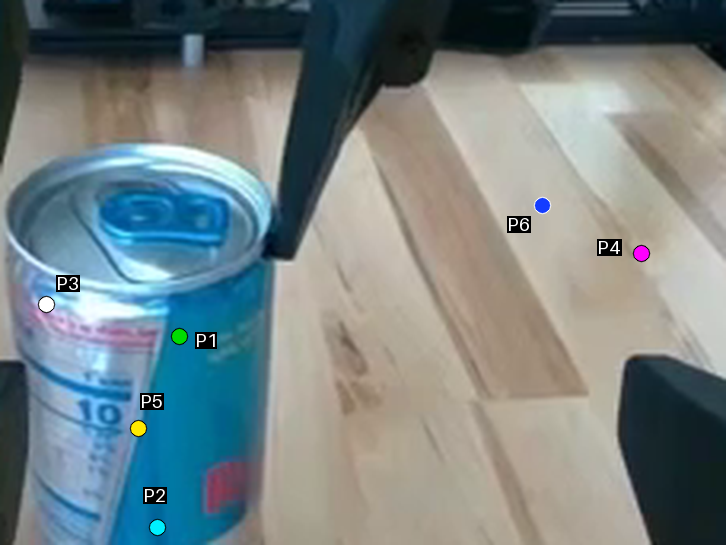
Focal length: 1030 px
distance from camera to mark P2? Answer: ~206 mm.
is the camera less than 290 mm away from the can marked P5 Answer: Yep.
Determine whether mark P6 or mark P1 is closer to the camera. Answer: Mark P1.
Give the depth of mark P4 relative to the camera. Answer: ~456 mm.
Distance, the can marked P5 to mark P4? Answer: ~312 mm.
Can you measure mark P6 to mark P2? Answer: ~312 mm.
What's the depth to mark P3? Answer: ~179 mm.
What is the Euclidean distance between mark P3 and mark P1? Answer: ~25 mm.
